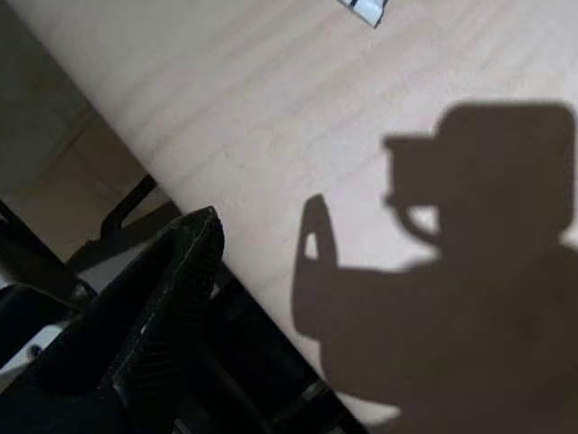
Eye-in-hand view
Prompt: In this picture, how far from the camera is the spot at pixel (202, 106)? Measure in cm.
Response: 24 cm.

Prompt: Give an estimate of the distance between the spot at pixel (4, 61) and the spot at pixel (301, 1). Measure in cm.
Response: 110 cm.

Prompt: Judge whether the spot at pixel (268, 360) lies more than 50 cm away from the camera. Yes or no?
Response: Yes.

Prompt: Can you tell how far the spot at pixel (374, 413) is from the camera? Measure in cm.
Response: 23 cm.

Prompt: Tell me the distance between the camera and the spot at pixel (4, 61). Measure in cm.
Response: 118 cm.

Prompt: Estimate the distance that separates the spot at pixel (374, 413) and the spot at pixel (459, 215). Measure in cm.
Response: 9 cm.

Prompt: In this picture, how far from the camera is the spot at pixel (45, 221)? Measure in cm.
Response: 118 cm.

Prompt: the depth at the spot at pixel (459, 215)? Measure in cm.
Response: 21 cm.

